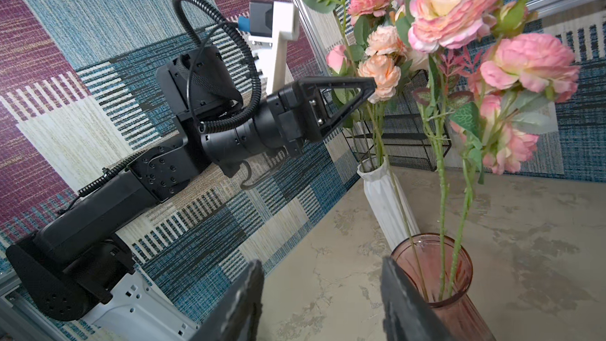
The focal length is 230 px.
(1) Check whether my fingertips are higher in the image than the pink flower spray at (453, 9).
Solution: No.
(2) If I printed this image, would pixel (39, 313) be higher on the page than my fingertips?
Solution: No.
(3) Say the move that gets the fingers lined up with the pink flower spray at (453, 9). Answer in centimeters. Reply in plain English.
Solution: Shift it 11.1cm right and 9.3cm up.
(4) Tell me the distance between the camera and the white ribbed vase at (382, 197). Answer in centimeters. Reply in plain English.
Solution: 49.5cm from the camera.
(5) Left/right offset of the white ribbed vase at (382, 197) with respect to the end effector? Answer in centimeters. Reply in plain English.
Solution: Roughly 13.2cm right for the white ribbed vase at (382, 197).
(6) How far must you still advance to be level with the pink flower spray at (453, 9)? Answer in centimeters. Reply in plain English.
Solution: 15.4cm more.
